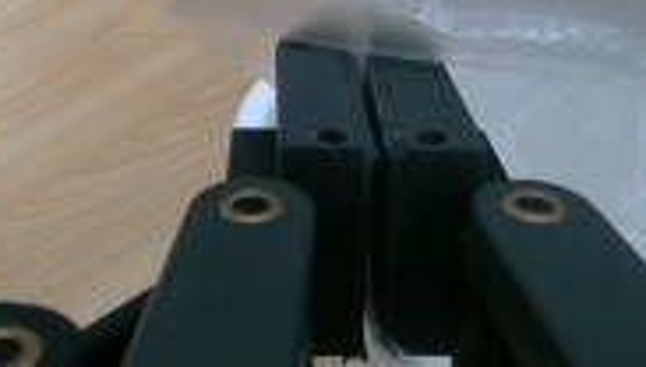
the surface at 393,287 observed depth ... 88 millimeters
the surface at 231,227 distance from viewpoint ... 75 millimeters
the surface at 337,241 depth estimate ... 87 millimeters
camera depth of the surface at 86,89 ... 360 millimeters
